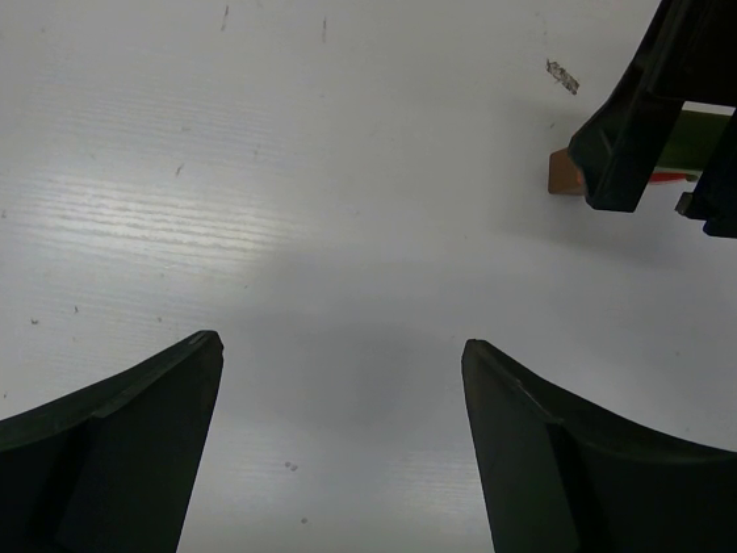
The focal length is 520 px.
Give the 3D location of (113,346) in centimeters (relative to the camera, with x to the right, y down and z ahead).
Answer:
(-16.5, 4.5, 32.8)

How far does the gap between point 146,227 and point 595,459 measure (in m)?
0.319

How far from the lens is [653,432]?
81 millimetres

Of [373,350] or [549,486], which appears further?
[373,350]

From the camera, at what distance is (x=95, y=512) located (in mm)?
79

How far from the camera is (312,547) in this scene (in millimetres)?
355

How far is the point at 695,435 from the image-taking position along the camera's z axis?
16.02 inches

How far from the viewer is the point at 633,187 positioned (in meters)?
0.230

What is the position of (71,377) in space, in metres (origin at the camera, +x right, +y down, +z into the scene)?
(-0.191, 0.065, 0.324)

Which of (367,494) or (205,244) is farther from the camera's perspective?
(367,494)

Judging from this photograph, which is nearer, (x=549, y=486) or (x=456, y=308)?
(x=549, y=486)

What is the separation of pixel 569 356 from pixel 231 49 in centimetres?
32.1

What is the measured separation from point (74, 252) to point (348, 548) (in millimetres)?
273

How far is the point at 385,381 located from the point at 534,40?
26.6 centimetres

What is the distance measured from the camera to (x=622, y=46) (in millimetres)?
387

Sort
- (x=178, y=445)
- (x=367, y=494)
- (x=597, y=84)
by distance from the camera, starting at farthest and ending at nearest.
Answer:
(x=597, y=84)
(x=367, y=494)
(x=178, y=445)

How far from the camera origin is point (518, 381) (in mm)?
106

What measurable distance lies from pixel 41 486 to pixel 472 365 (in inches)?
4.09

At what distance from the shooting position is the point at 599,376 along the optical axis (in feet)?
1.280

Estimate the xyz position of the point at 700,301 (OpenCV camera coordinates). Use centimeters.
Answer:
(26.0, 2.0, 40.5)

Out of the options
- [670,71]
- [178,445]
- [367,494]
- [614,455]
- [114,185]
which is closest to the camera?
[614,455]

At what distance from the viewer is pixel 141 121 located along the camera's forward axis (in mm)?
328

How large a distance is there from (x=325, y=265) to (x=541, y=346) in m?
0.170
